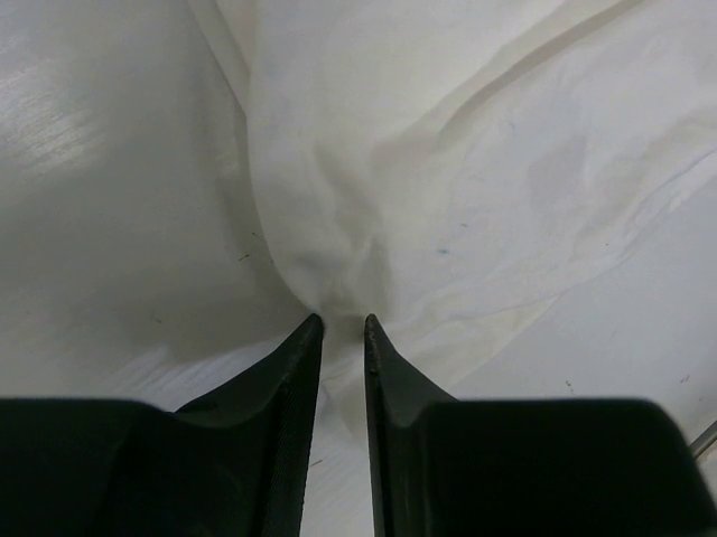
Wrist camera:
Depth estimate for the surface at column 299, row 26, please. (in cm) A rough figure will do. Leave out the unit.
=> 11
Determine the distance from the surface at column 527, row 304 to the surface at column 73, row 264. (in cm) A rough figure will do. Leave out the unit.
=> 16
Work out how far the surface at column 587, row 181 is from the camera's viewpoint. (in cm) A rough figure will do. Leave out the unit.
=> 17
The surface at column 670, row 125 or the surface at column 77, row 172: which one is nearer the camera?
=> surface at column 77, row 172
If I'm looking through this camera, how far away is the surface at column 527, row 304? (in cm) A rough figure will do. Leave out the unit.
=> 18
Depth check: is the surface at column 449, row 425 in front of the surface at column 73, row 264 from the camera's point of view?
=> yes
